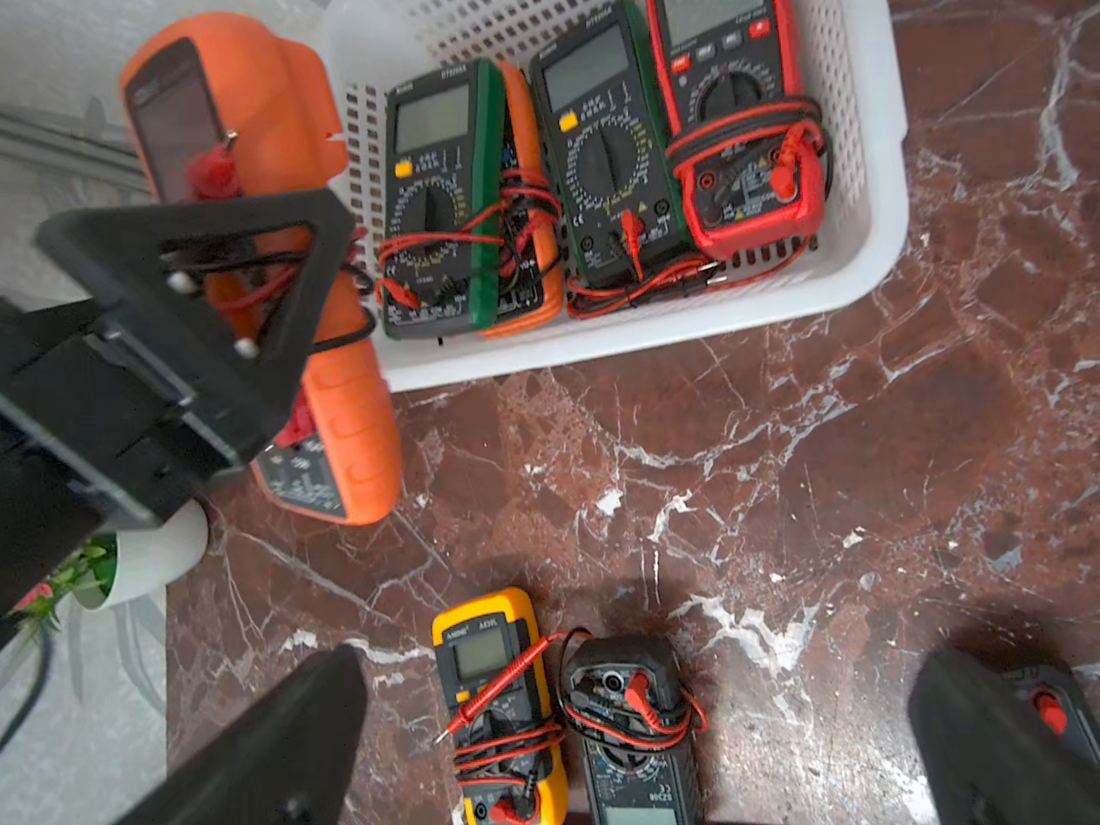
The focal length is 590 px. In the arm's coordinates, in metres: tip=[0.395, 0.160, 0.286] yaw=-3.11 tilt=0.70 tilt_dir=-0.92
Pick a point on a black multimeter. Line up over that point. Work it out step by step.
Black multimeter: pixel (591, 70)
Spot straight below the gripper: (848, 476)
Error right in the image ≈ -0.153 m
Error up in the image ≈ 0.247 m
Image right, in the arm's axes = (cos(yaw), sin(yaw)) = (cos(-3.11), sin(-3.11)) = (-1.000, -0.032)
Image up, in the arm's axes = (-sin(yaw), cos(yaw)) = (0.032, -1.000)
Move = error right * image right + error up * image up = -0.153 * (-1.000, -0.032) + 0.247 * (0.032, -1.000) = (0.161, -0.242) m
Goal = tip + move = (0.395, 0.160) + (0.161, -0.242) = (0.556, -0.082) m
Distance to move = sqrt(0.161^2 + (-0.242)^2) = 0.291 m
Lined up already (within 0.02 m)? 0.291 >= 0.02, so no
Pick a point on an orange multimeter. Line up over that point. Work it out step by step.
Orange multimeter: pixel (219, 84)
Spot straight below the gripper: (848, 476)
Error right in the image ≈ -0.150 m
Error up in the image ≈ 0.131 m
Image right, in the arm's axes = (cos(yaw), sin(yaw)) = (cos(-3.11), sin(-3.11)) = (-1.000, -0.032)
Image up, in the arm's axes = (-sin(yaw), cos(yaw)) = (0.032, -1.000)
Move = error right * image right + error up * image up = -0.150 * (-1.000, -0.032) + 0.131 * (0.032, -1.000) = (0.154, -0.126) m
Goal = tip + move = (0.395, 0.160) + (0.154, -0.126) = (0.549, 0.034) m
Distance to move = sqrt(0.154^2 + (-0.126)^2) = 0.199 m
Lined up already (within 0.02 m)? 0.199 >= 0.02, so no
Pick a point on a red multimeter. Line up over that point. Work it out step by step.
Red multimeter: pixel (718, 1)
Spot straight below the gripper: (848, 476)
Error right in the image ≈ -0.056 m
Error up in the image ≈ 0.252 m
Image right, in the arm's axes = (cos(yaw), sin(yaw)) = (cos(-3.11), sin(-3.11)) = (-1.000, -0.032)
Image up, in the arm's axes = (-sin(yaw), cos(yaw)) = (0.032, -1.000)
Move = error right * image right + error up * image up = -0.056 * (-1.000, -0.032) + 0.252 * (0.032, -1.000) = (0.064, -0.250) m
Goal = tip + move = (0.395, 0.160) + (0.064, -0.250) = (0.459, -0.090) m
Distance to move = sqrt(0.064^2 + (-0.250)^2) = 0.258 m
Lined up already (within 0.02 m)? 0.258 >= 0.02, so no
